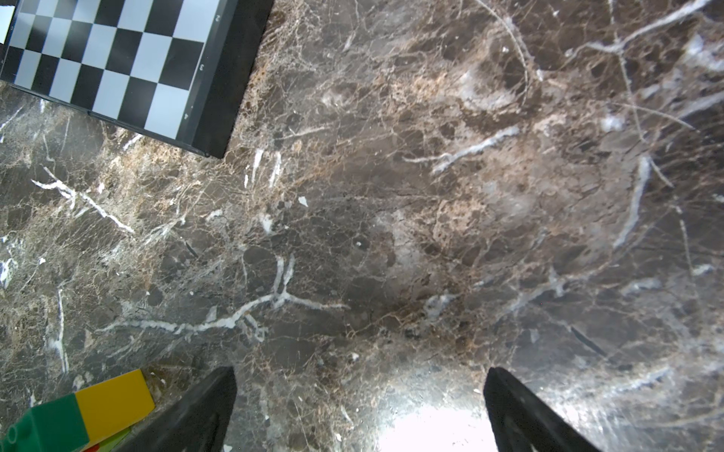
Does the robot need to move its hand up or down, as its camera sees things, to point at the black-and-grey checkered board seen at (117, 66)?
Answer:
up
Lateral offset direction of the black-and-grey checkered board relative to the TCP: left or right?
Answer:
left
What's the along-axis gap between the gripper tips and the black-and-grey checkered board? Use inches. Number only.
Answer:
6.4
